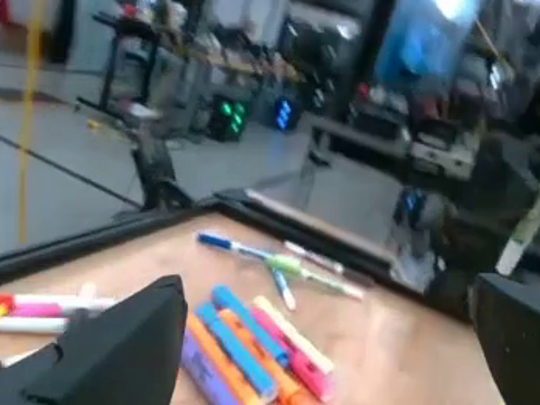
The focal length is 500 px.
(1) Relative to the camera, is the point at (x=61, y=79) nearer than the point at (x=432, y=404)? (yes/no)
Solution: No
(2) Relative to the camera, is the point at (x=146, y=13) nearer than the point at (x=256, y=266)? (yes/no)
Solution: No
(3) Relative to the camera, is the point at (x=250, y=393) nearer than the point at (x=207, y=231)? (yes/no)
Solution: Yes
